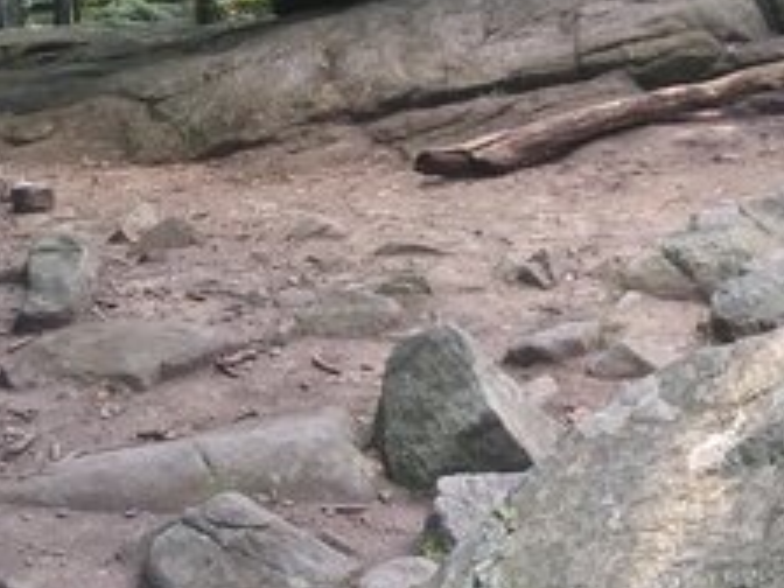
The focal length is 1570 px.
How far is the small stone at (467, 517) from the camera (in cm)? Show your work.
Edges: (506, 473), (436, 552)
Real size ≈ 23.9 cm
Size in pixels = √((506 - 436)² + (552 - 473)²) = 106 px
Distance from the camera = focal length · real size / size in pixels = 1570 · 23.9 / 106 = 354.0 cm
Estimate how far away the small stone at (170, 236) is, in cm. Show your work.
Edges: (134, 252), (196, 228)
Real size ≈ 26.5 cm
Size in pixels = √((196 - 134)² + (252 - 228)²) = 66 px
Distance from the camera = focal length · real size / size in pixels = 1570 · 26.5 / 66 = 630.4 cm
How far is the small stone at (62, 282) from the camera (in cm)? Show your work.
Edges: (57, 234), (57, 328)
Real size ≈ 31.9 cm
Size in pixels = 328 - 234 = 94 px
Distance from the camera = focal length · real size / size in pixels = 1570 · 31.9 / 94 = 532.8 cm
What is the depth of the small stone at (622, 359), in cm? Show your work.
Edges: (585, 372), (658, 366)
Real size ≈ 21.1 cm
Size in pixels = √((658 - 585)² + (372 - 366)²) = 73 px
Distance from the camera = focal length · real size / size in pixels = 1570 · 21.1 / 73 = 453.8 cm
